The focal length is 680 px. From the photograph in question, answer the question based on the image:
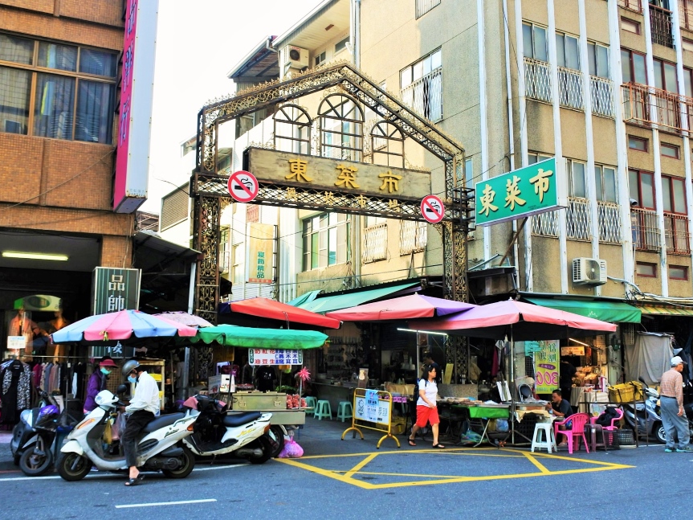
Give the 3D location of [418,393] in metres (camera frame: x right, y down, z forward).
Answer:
(1.45, 2.67, 13.71)

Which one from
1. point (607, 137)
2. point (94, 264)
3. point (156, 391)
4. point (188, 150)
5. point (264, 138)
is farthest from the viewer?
point (188, 150)

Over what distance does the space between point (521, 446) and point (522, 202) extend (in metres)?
5.59

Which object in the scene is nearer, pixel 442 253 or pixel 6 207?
pixel 6 207

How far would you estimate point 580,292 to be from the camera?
18.7 meters

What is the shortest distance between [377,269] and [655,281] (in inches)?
334

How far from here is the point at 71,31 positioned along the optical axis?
545 inches

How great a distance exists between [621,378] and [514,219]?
6295 mm

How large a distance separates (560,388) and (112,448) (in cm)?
1208

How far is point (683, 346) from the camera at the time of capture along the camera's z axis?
809 inches

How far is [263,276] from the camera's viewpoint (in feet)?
94.6

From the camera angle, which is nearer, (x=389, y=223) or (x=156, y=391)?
(x=156, y=391)

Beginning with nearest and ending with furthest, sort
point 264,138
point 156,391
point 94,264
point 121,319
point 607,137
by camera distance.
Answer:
point 156,391, point 121,319, point 94,264, point 607,137, point 264,138

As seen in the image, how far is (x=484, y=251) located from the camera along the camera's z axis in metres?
18.4

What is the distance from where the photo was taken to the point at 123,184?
12.7 m

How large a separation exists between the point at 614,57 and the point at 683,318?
26.8ft

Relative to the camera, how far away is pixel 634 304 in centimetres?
1921

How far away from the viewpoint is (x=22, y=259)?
53.2 ft

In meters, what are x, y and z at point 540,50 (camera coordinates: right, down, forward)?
(5.56, -6.00, 19.64)

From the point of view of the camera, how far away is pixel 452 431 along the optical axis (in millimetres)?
14702

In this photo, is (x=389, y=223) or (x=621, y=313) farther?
(x=389, y=223)

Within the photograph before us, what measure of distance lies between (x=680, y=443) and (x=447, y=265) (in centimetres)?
690

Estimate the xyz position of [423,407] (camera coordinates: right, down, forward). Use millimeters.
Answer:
(1502, 2882, 13333)
